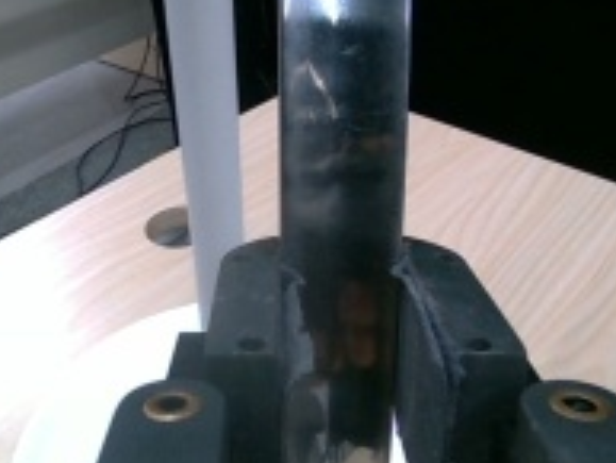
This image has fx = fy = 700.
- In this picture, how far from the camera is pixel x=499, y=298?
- 42.7 cm
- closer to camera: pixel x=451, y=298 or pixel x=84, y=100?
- Pixel x=451, y=298
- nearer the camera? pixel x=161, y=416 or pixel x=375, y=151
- Pixel x=161, y=416
